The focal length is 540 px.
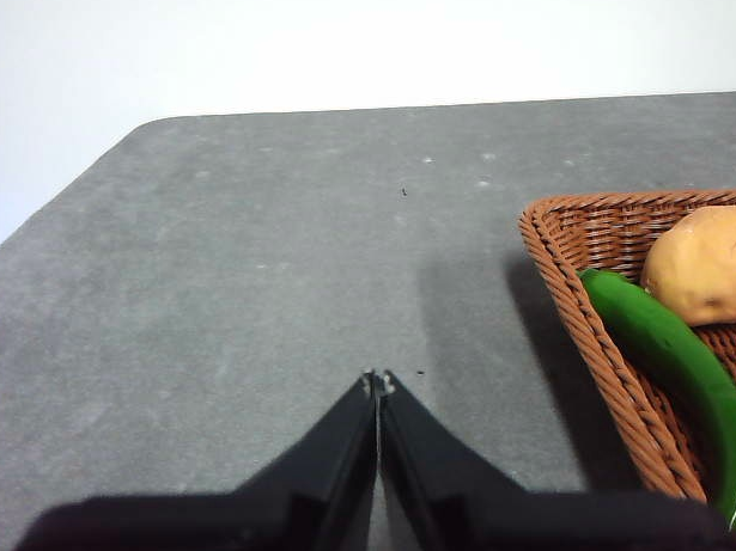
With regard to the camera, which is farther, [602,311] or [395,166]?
[395,166]

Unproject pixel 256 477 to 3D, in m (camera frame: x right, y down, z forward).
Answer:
(-0.017, 0.031, 0.084)

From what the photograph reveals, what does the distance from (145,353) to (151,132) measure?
1.517 feet

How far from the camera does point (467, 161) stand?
57.4 cm

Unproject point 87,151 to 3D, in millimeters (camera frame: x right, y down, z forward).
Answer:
(-394, -175, 778)

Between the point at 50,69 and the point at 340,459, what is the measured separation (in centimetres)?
80.9

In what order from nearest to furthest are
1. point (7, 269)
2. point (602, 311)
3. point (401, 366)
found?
point (602, 311) → point (401, 366) → point (7, 269)

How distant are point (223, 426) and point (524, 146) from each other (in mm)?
462

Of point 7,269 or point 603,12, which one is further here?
point 603,12

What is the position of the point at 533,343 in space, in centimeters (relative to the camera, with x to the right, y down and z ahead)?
(9.9, 4.1, 32.5)

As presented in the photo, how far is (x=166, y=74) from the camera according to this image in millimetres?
728

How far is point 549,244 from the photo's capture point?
0.297 meters

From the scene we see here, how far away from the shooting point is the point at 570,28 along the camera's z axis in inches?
27.70

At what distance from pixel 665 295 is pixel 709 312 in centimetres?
2.2

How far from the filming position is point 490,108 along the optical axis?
0.726m

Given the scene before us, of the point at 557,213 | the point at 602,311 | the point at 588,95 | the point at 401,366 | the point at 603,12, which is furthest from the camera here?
the point at 588,95

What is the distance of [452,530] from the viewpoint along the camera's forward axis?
0.198 feet

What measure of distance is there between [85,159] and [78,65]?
13.0cm

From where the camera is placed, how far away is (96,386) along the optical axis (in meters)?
0.315

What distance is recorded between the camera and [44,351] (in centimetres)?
34.3

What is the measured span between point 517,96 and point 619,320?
545 millimetres

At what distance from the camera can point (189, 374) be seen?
31.9 cm

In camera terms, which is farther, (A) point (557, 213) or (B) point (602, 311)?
(A) point (557, 213)
